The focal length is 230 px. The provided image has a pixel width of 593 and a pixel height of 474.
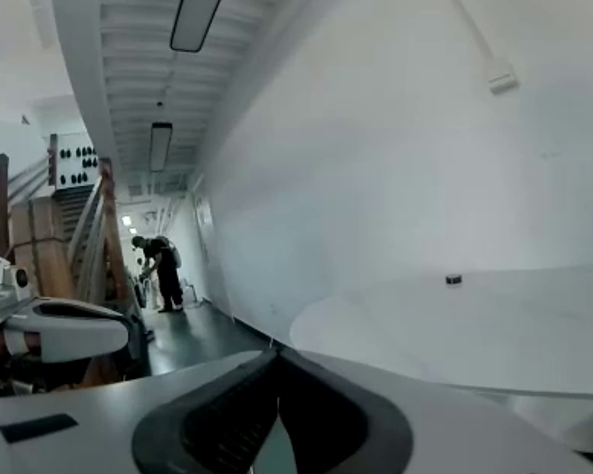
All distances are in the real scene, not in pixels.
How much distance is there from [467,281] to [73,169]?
7415 mm

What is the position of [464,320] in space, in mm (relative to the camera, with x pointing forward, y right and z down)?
(426, 362, 179)

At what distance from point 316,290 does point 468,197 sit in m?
0.96

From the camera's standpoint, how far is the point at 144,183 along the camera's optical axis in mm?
3443

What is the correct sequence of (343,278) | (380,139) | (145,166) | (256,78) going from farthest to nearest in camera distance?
(145,166) → (256,78) → (343,278) → (380,139)

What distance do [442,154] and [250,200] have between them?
1.50m

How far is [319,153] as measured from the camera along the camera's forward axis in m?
1.18

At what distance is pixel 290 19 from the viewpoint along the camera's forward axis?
1123mm

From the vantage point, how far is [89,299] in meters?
1.05

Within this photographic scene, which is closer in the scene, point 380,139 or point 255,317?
point 380,139

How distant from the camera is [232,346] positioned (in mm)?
2160

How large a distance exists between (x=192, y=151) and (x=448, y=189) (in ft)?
11.08

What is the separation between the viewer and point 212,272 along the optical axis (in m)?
3.33

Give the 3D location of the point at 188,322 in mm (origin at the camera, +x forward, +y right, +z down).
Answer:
(3139, -1619, 1305)

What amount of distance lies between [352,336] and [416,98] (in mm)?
831

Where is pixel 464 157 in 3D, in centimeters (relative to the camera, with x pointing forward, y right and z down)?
(65.0, 55.4, -25.6)

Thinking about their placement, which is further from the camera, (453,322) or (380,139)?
(380,139)

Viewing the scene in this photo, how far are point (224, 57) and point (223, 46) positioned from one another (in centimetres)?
12.8

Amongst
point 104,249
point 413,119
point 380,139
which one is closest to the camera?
point 413,119

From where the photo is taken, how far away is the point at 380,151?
89.7cm

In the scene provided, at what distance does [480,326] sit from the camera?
0.38 m

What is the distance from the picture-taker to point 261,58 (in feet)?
4.73

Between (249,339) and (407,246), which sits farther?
(249,339)
